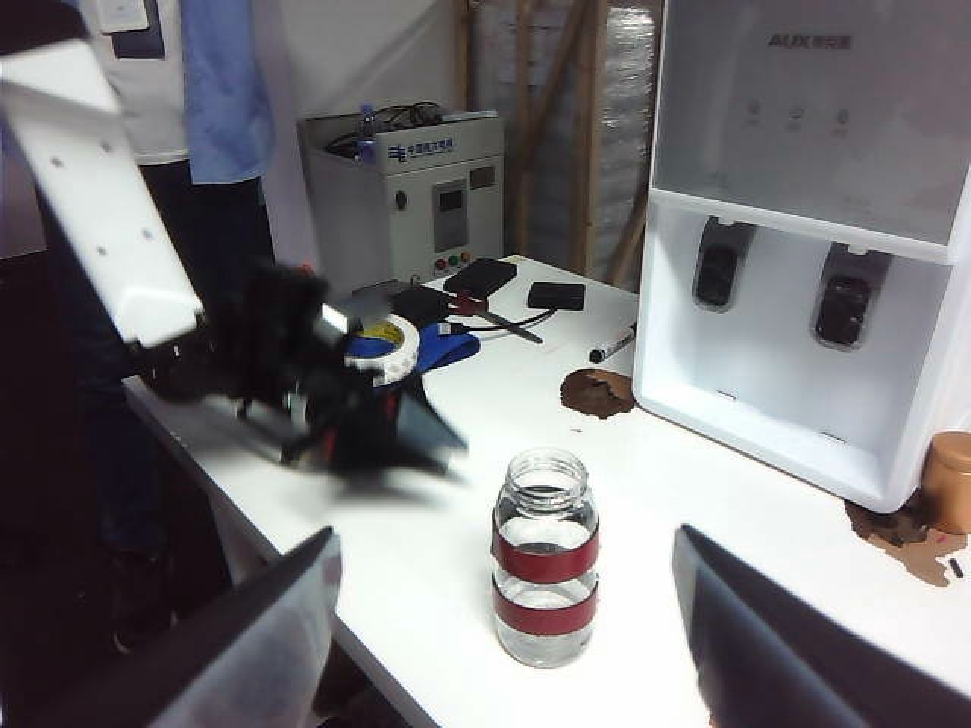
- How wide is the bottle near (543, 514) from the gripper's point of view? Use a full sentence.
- Edge to edge, the bottle near (543, 514) spans 5.9 centimetres.
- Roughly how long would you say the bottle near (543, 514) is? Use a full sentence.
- The longest measurement of the bottle near (543, 514) is around 13.4 centimetres.
